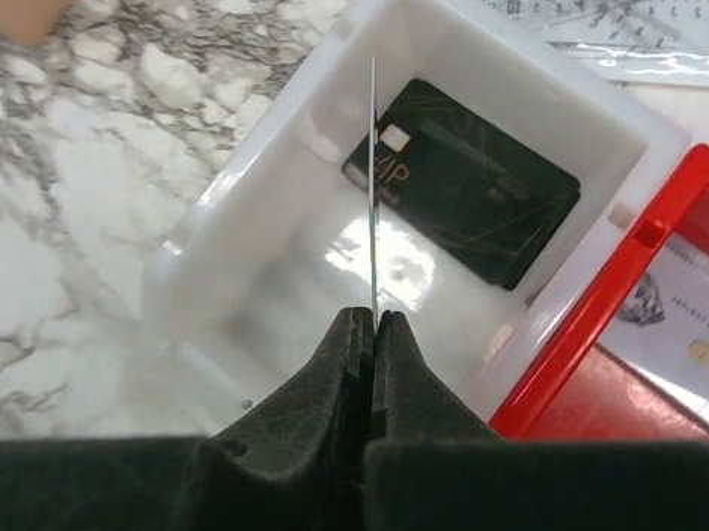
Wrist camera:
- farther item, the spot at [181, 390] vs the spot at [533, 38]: the spot at [181, 390]
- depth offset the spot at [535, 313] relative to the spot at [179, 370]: -2.1 in
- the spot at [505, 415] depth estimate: 7.8 in
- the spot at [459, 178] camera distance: 11.0 in
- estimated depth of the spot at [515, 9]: 11.4 in
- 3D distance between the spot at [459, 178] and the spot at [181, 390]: 6.1 in
